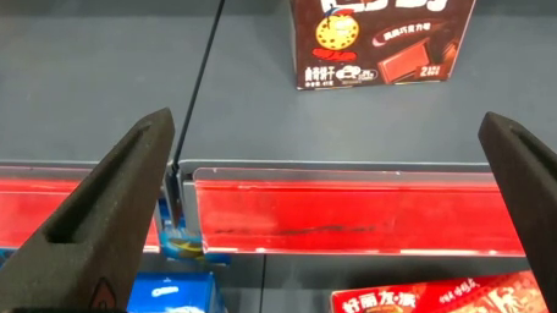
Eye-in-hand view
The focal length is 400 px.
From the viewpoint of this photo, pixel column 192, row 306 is 17.8 inches away.
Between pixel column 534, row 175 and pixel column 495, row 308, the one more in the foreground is pixel column 534, row 175.
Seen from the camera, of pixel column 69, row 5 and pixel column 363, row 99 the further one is pixel column 69, row 5.
